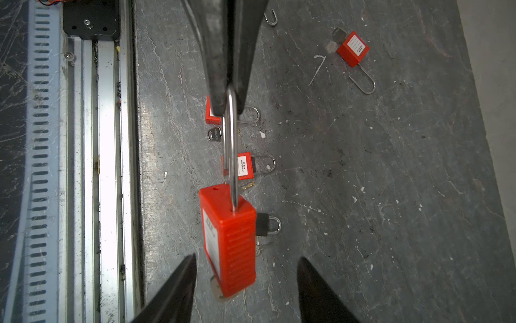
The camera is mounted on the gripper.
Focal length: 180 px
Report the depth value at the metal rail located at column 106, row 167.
26.1 cm
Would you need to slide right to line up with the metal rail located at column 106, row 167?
no
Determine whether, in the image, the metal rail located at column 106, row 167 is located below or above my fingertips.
above
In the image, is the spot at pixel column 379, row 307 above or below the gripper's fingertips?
below
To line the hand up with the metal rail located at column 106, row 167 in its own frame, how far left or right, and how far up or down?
left by 19.9 cm, down by 3.7 cm
